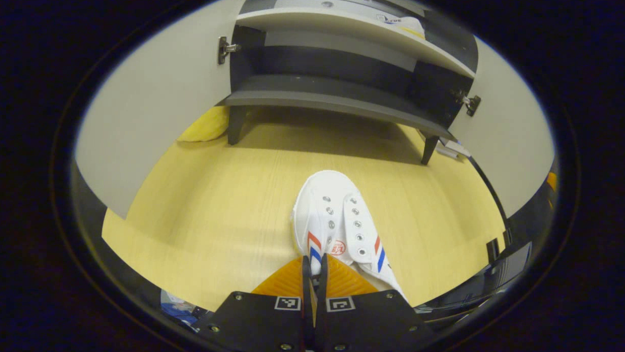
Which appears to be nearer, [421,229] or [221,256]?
[221,256]

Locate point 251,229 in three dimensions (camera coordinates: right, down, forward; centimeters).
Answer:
(-6.2, 6.1, 14.8)

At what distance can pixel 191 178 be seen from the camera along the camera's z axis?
0.570 feet

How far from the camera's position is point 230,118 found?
7.68 inches

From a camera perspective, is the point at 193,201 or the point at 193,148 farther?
the point at 193,148

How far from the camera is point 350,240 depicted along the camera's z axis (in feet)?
0.425

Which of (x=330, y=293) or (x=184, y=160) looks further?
(x=184, y=160)

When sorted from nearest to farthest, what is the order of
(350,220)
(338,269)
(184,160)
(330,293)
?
(330,293) < (338,269) < (350,220) < (184,160)

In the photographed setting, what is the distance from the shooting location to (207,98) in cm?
12.5

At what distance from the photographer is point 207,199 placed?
160 millimetres

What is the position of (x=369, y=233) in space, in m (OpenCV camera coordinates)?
(0.054, 0.061, 0.137)

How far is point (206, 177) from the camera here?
0.586 ft

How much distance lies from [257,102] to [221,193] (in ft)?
0.431

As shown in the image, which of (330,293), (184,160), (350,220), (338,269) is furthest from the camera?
(184,160)

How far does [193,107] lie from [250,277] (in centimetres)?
18.6

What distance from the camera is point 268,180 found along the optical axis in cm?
19.3

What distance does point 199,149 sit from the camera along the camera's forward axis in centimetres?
21.3

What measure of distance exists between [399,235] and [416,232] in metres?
0.029

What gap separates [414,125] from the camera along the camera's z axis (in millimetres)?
188

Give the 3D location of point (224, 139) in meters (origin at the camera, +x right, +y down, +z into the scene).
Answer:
(-0.146, -0.068, 0.233)

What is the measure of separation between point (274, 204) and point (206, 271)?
0.115 meters

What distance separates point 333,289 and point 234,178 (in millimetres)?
173

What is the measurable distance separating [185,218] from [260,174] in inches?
4.52
